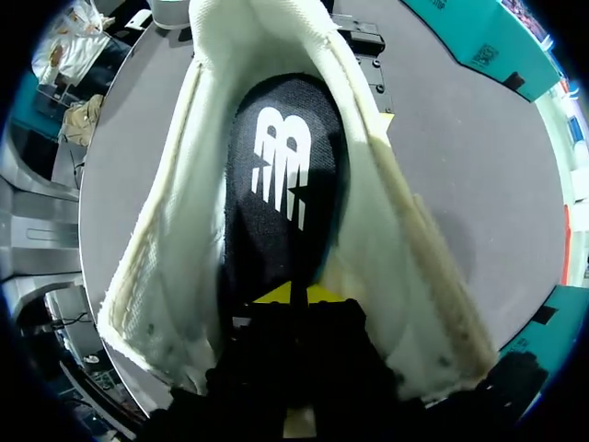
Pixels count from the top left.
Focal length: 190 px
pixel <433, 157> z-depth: 131 mm.
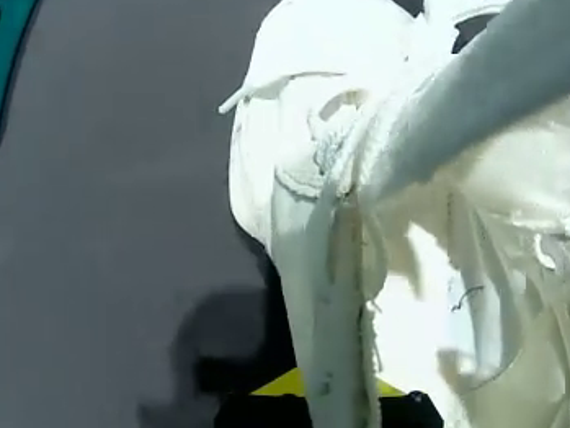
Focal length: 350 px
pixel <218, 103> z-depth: 193 mm.
